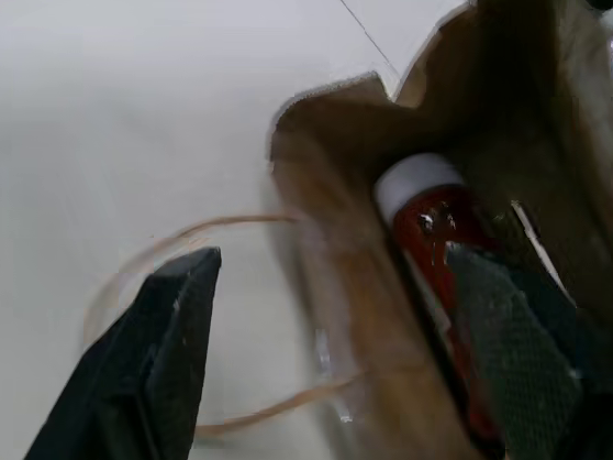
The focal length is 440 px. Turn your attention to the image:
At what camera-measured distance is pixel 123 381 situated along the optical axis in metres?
0.06

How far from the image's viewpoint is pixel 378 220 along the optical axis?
9.13 inches

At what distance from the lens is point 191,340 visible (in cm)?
7.8

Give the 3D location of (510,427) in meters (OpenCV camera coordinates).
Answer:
(0.036, 0.034, 0.077)

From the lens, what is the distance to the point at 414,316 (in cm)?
21.4

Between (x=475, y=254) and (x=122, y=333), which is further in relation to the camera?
(x=475, y=254)

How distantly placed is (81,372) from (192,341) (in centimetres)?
2.1

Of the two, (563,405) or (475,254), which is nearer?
(563,405)

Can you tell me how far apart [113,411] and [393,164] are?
19.9 centimetres

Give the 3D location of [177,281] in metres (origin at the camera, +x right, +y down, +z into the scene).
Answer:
(-0.023, 0.009, 0.077)

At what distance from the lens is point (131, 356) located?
2.49 inches

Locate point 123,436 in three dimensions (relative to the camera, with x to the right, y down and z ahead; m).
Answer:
(-0.025, 0.028, 0.059)

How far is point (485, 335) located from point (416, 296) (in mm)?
136

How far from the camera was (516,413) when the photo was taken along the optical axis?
0.07 meters

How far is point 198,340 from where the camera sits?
0.270ft

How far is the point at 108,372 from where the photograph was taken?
61 millimetres

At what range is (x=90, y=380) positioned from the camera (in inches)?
2.37

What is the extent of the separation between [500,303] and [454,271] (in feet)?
0.08

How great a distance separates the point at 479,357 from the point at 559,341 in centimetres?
2.6

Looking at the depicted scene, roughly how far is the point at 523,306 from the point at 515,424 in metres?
0.02
